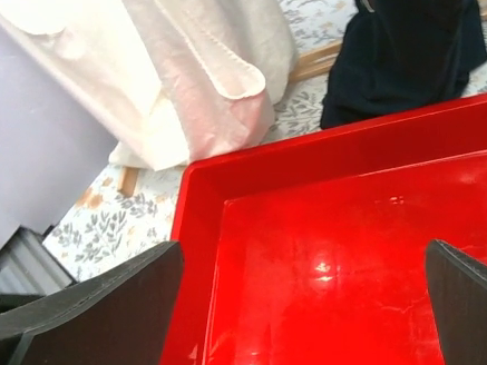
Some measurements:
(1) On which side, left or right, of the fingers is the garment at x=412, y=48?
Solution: Right
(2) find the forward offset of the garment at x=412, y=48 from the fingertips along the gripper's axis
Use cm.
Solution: 28.3 cm
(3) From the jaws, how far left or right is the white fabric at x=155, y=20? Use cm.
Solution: Left: 13.3 cm
